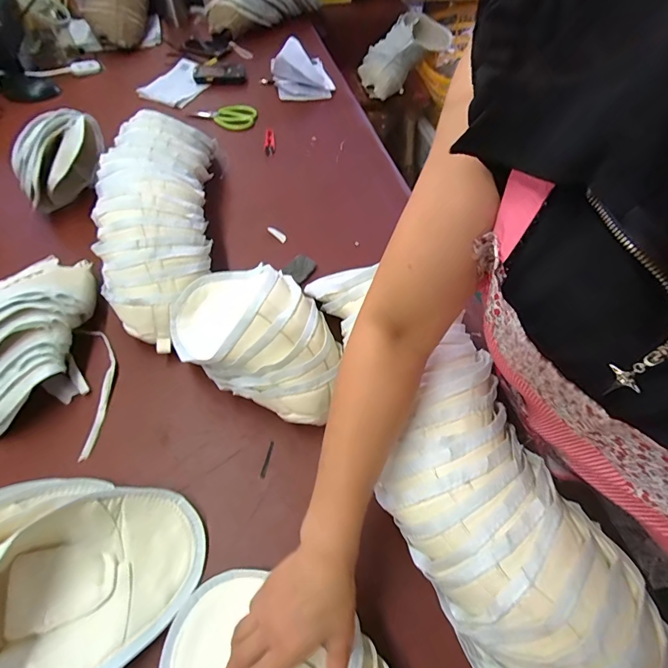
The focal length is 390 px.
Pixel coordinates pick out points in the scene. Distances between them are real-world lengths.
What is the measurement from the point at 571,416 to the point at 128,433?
0.550 m

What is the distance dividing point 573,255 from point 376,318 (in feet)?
0.585

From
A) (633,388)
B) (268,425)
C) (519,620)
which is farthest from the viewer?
(268,425)

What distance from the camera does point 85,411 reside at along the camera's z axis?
603 mm

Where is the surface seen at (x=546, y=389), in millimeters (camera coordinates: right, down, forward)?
(142, 37, 262)

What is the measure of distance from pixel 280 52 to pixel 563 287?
108.4 centimetres

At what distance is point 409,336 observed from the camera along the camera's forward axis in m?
0.371

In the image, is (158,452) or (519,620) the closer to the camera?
(519,620)

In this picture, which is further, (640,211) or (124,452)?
(124,452)

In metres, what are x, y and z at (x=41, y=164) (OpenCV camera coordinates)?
(-0.542, -0.315, 0.727)

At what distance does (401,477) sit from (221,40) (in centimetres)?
135.3

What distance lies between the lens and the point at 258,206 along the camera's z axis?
2.993ft

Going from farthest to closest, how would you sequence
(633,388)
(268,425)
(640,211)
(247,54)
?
1. (247,54)
2. (268,425)
3. (633,388)
4. (640,211)

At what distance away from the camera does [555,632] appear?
0.332 metres

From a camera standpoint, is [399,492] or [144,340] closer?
[399,492]

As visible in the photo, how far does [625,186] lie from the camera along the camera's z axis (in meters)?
0.177

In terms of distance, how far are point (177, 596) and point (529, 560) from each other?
389 mm

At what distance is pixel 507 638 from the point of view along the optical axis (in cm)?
34.4

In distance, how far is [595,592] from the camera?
34.6 cm

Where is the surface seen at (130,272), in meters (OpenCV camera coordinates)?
(-0.304, -0.092, 0.588)

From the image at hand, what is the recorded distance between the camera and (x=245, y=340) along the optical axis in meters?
0.503

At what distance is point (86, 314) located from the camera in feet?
2.080

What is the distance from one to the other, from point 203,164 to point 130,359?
422 millimetres
